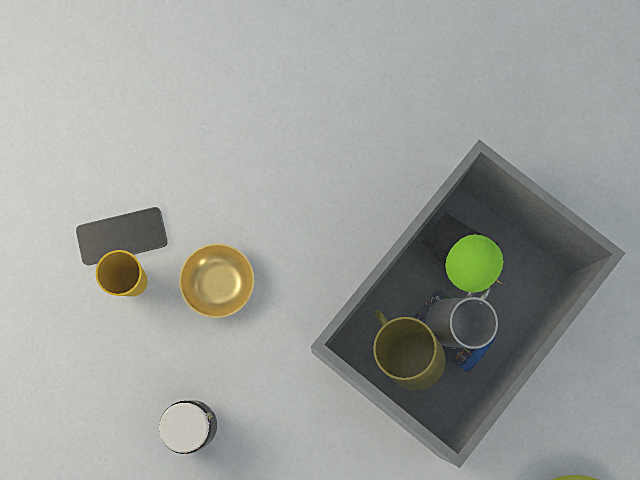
Operator: Tell me if the phone at pixel column 122, row 234 is beyond 9.7 ft from the camera. Answer yes or no.
Robot: no
Operator: How far is it from the mug at pixel column 466, row 321 over to the cup at pixel column 121, row 274 in feet? Number only.
Robot: 1.8
Operator: In this picture, how far from the camera is the cup at pixel column 121, row 274 in feet? Number only.
Robot: 5.0
